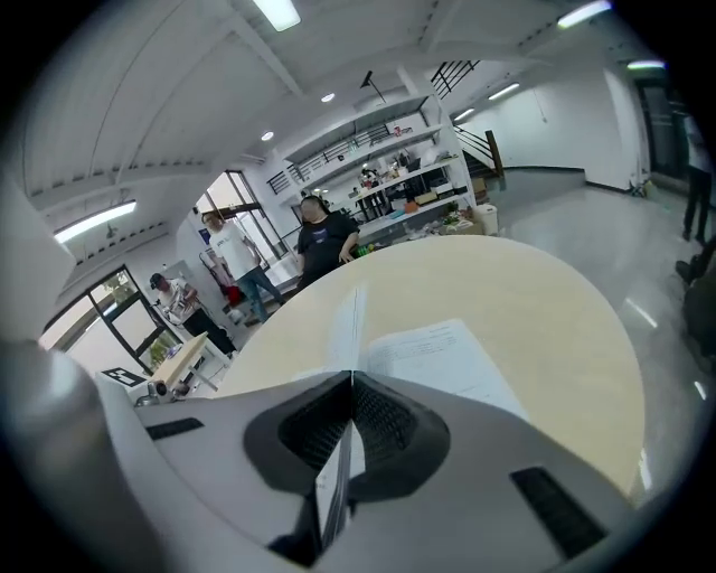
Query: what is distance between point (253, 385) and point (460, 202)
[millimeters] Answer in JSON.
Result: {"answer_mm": 2670}
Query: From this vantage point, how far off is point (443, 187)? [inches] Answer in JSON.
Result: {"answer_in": 64.6}
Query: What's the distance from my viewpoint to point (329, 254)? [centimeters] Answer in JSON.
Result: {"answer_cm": 151.3}
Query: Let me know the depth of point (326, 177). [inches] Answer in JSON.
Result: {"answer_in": 71.4}
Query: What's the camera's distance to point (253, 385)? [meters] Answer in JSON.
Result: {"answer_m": 0.370}
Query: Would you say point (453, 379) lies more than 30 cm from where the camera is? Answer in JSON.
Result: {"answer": false}
